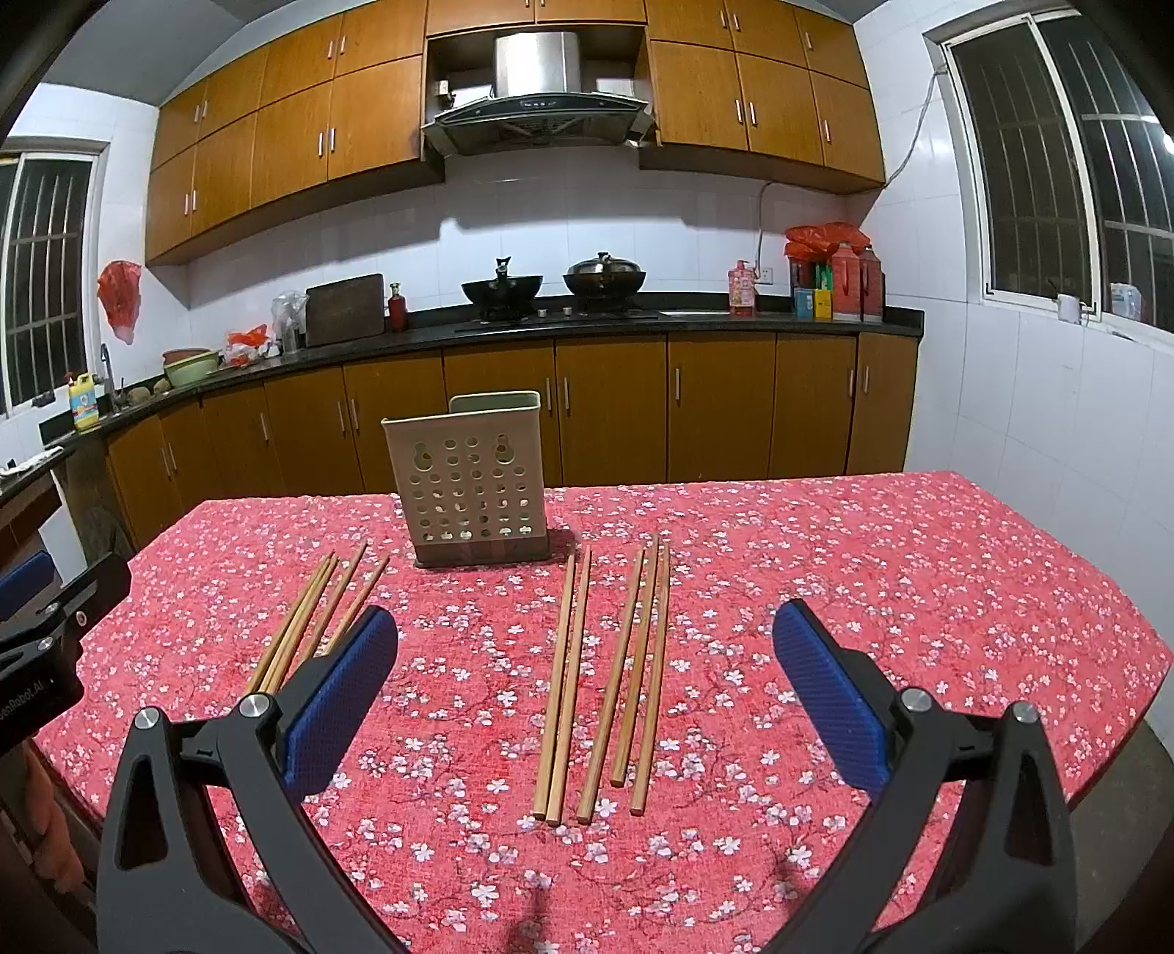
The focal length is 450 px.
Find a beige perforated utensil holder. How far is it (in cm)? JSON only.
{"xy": [467, 468], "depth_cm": 36.9}
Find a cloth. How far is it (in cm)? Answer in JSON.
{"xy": [919, 571], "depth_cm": 33.9}
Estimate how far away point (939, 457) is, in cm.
147.1
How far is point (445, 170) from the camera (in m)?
1.656
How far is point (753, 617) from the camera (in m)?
0.317
